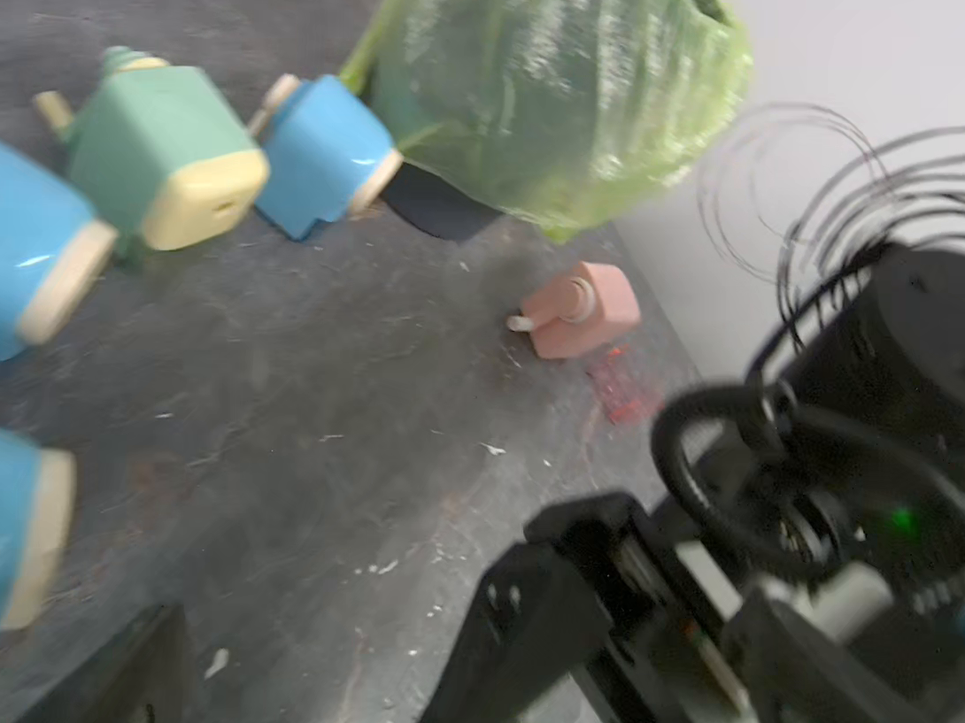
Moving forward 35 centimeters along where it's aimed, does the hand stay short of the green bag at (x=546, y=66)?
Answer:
no
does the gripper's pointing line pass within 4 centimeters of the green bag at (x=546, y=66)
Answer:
no
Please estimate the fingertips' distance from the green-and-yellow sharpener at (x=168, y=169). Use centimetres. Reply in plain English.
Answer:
23.0 centimeters.
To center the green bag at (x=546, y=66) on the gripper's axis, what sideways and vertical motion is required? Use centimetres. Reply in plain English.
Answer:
Move the gripper 4.6 centimeters to the right and 4.5 centimeters up.
